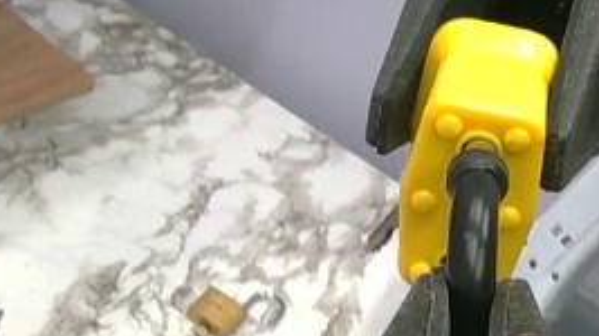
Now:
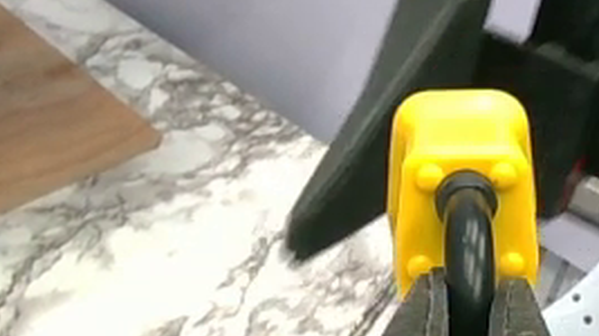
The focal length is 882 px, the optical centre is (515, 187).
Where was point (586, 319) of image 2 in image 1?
[532, 263]
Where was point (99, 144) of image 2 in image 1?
[29, 86]
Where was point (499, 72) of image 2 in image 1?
moved
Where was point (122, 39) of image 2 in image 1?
out of view
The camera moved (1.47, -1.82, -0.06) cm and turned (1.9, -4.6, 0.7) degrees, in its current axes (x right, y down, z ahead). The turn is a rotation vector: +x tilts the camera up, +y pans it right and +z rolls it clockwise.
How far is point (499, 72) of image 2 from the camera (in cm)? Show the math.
Match in image 1: it moved, so can't triangulate
Depth ≈ 25.9 cm
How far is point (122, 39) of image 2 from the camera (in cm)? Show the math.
Match in image 1: out of view, so can't triangulate
Depth ≈ 91.9 cm
